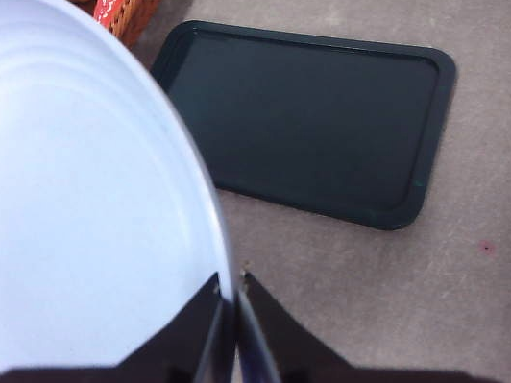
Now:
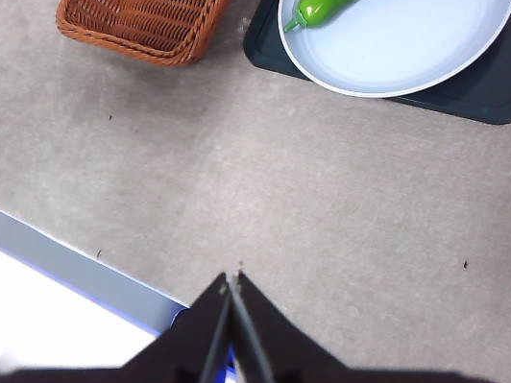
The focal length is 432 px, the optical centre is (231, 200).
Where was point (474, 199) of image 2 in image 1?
[372, 317]
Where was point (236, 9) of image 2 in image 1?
hidden
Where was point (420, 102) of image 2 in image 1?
[307, 206]
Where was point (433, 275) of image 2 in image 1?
out of view
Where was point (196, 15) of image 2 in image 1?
hidden
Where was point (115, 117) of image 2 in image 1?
out of view
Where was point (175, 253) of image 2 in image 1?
out of view
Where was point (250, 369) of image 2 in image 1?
on the gripper
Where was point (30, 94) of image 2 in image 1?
out of view
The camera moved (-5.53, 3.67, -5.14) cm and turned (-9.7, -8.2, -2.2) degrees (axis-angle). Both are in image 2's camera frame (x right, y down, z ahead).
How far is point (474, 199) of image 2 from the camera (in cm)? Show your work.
Match in image 1: (372, 317)
Lens distortion: small
With the camera's turn undone = (372, 317) rotated by (9.7, 8.2, 2.2) degrees = (435, 252)
Shift in y = 252 - 199 = 53 px
Pixels from centre = 252 - 200 = 52 px
Depth = (focal length * move down - pixels from centre * move ahead) / shift = (432 * 3.67 - 52 * (-5.14)) / 53 = (1585.44 - (-267.28)) / 53 = 1852.72 / 53 = 35.0 cm
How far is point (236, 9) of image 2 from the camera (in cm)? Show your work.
Match in image 1: hidden, so can't triangulate
Depth ~ 47.4 cm
